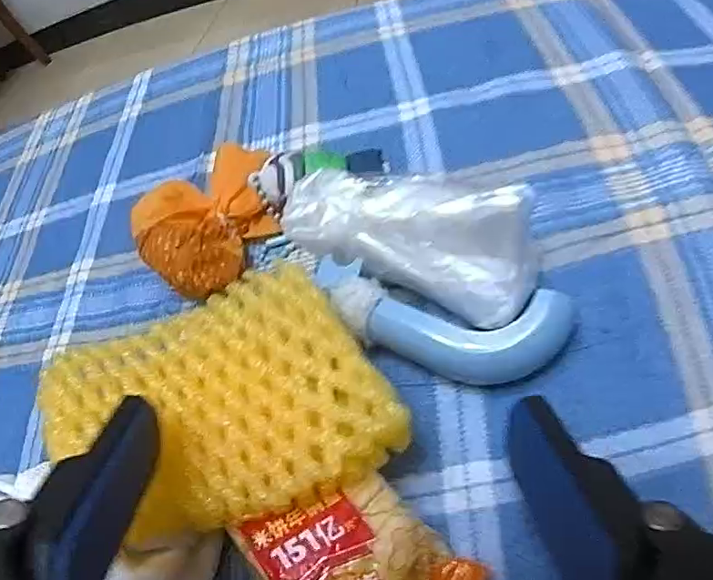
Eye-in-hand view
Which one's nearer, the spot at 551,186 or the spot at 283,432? The spot at 283,432 is the nearer one.
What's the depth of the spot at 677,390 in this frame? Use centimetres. It's roughly 12.9 cm from the lens.
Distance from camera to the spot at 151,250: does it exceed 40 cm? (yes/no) No.
